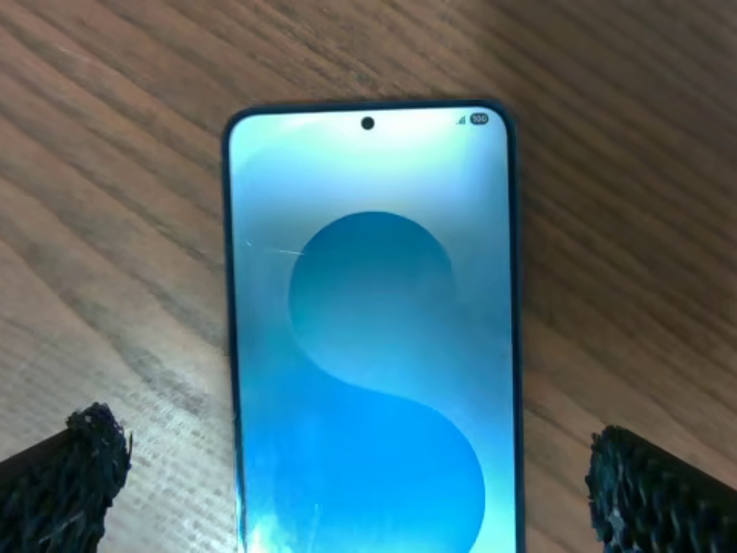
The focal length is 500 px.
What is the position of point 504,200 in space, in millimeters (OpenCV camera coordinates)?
(34, -19, 128)

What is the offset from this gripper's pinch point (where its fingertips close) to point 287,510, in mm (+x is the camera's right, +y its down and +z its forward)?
(-18, 27, 34)

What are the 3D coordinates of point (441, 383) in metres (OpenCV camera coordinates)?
(0.019, 0.027, 0.129)

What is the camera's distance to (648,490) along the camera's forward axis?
0.263 feet

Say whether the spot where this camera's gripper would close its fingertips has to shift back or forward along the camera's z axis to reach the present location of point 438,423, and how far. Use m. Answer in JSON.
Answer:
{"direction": "forward", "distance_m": 0.034}

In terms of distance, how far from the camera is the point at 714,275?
0.459 ft

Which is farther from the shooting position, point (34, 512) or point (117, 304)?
point (117, 304)

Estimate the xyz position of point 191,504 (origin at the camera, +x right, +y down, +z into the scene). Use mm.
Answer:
(-49, 63, 135)

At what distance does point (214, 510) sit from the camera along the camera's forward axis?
136 millimetres

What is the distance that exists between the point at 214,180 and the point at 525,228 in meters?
0.085

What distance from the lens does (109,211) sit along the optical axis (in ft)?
0.431

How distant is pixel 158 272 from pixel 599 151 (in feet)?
0.406

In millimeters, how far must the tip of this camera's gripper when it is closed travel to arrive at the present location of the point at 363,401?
33

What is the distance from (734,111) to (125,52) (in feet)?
0.544

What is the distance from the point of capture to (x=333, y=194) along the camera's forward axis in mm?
125

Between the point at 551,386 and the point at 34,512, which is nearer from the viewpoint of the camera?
the point at 34,512

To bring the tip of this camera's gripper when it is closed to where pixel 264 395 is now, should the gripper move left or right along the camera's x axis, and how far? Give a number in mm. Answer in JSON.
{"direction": "left", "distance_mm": 23}

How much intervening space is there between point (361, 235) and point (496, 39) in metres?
0.065

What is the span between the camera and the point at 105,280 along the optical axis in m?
0.132

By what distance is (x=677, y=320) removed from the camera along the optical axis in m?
0.140

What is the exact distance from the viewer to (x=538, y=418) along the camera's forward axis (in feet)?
0.457

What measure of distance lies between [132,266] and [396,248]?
71mm

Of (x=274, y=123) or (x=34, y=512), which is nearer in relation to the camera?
(x=34, y=512)

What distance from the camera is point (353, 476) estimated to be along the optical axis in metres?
0.129

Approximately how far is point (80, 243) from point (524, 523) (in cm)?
14.3
